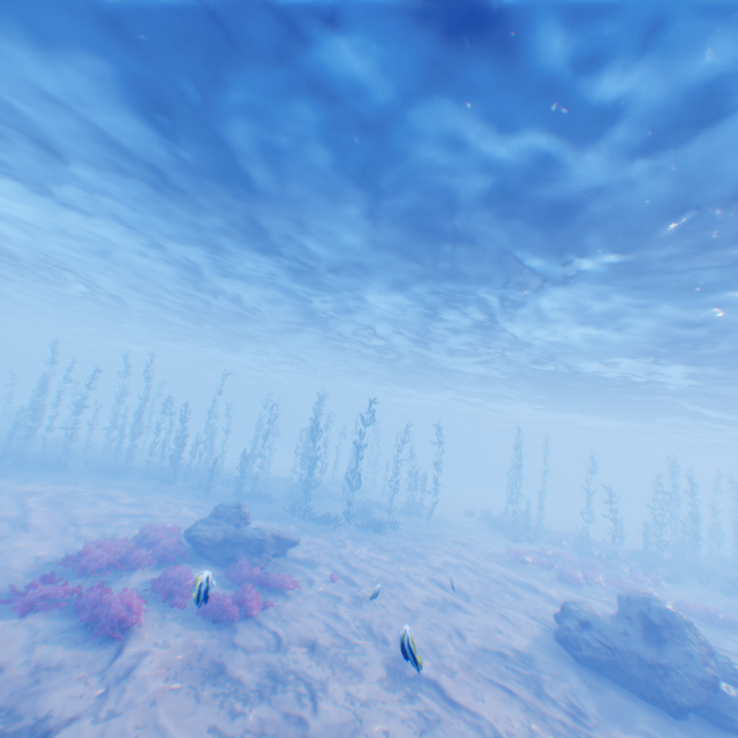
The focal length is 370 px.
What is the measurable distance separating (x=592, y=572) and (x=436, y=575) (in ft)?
32.8

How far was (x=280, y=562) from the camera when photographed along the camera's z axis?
48.3ft

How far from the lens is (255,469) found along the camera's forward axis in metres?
39.0

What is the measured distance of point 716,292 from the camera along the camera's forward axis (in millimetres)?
13344

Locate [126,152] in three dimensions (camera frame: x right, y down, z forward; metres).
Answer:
(-7.58, -6.75, 11.52)

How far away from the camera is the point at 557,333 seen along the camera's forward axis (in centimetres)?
2016

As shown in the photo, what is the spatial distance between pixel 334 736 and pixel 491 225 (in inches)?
522

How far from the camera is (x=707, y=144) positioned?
25.7 ft

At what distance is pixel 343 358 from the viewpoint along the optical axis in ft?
122

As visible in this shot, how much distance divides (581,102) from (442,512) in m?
31.9

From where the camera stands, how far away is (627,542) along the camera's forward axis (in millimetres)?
35438

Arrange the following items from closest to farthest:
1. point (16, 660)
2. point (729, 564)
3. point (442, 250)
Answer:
point (16, 660)
point (442, 250)
point (729, 564)

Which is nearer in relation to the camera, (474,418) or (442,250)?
(442,250)

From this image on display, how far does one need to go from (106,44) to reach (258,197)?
16.8ft

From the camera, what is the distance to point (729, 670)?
1032cm

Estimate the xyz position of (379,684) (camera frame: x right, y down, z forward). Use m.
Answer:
(0.25, 7.23, 8.46)

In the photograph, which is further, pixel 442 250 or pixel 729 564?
pixel 729 564

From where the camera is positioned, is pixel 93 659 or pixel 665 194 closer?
pixel 93 659

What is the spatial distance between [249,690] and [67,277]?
29761 mm

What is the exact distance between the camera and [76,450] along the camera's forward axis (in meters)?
29.0

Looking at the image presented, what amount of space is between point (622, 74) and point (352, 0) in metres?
5.05

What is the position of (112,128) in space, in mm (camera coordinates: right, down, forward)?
(-7344, -6882, 10562)

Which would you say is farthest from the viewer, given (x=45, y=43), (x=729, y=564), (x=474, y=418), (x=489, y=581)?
(x=474, y=418)
